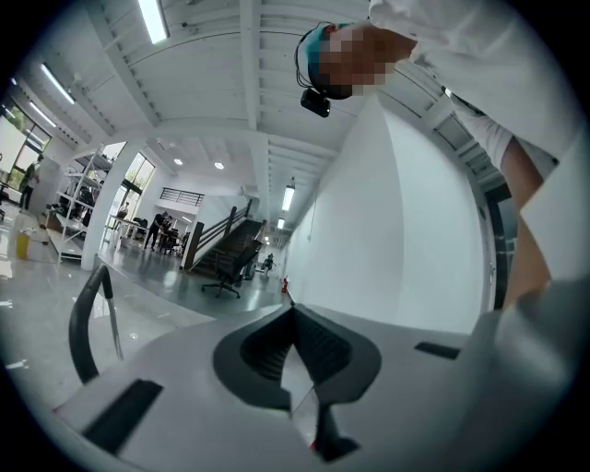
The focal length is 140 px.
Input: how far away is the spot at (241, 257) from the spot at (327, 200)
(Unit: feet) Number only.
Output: 5.3
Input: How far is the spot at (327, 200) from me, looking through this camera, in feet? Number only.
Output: 6.5
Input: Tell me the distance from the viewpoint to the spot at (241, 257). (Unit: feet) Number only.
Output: 7.1
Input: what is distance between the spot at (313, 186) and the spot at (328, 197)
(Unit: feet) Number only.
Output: 4.0
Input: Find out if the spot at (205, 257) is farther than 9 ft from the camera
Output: yes
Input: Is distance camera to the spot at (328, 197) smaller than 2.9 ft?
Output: no
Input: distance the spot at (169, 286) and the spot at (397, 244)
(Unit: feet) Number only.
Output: 8.7
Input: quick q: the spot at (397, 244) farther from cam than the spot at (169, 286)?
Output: no
